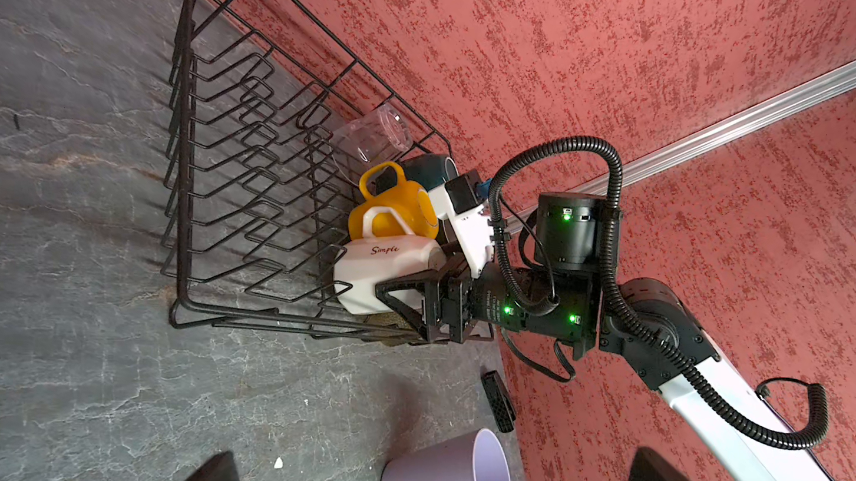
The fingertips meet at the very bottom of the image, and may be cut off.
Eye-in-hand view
1. So is the white mug seen at (376,259) left of the fingers, or right of them?
left
2. In the left-right direction, how far is the yellow mug seen at (407,198) from the fingers in cm?
2.5 cm to the left
3. What forward advance puts the fingertips level with the white mug seen at (376,259) in cm?
approximately 30.9 cm
4. What's the approach distance from the fingertips to the yellow mug seen at (407,198) in cm?
approximately 40.2 cm
